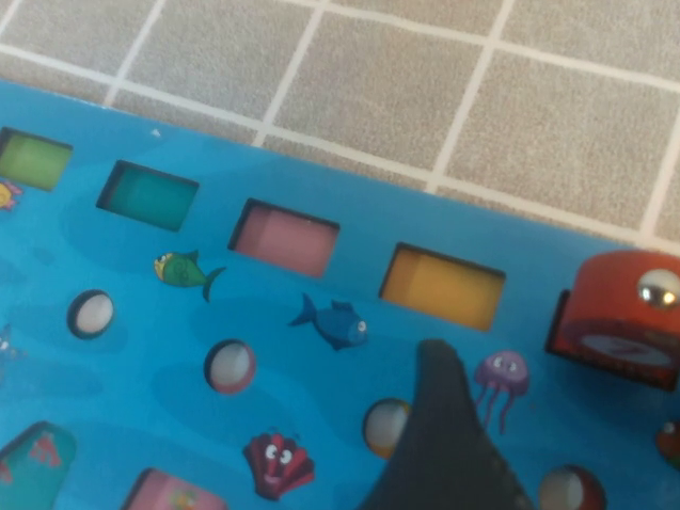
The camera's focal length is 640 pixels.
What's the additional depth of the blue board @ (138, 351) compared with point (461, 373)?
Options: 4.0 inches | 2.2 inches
2.2 inches
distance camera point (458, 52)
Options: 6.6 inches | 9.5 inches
6.6 inches
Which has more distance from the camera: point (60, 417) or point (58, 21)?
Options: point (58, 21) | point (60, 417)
point (58, 21)
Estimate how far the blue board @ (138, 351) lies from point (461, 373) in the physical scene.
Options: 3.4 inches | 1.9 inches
3.4 inches
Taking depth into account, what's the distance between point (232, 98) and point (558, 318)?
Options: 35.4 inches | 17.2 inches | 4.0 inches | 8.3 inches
4.0 inches
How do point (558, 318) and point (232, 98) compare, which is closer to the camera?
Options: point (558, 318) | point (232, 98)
point (558, 318)
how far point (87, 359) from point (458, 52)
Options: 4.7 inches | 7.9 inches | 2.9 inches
4.7 inches
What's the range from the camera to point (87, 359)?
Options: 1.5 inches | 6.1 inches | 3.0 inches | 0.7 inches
6.1 inches
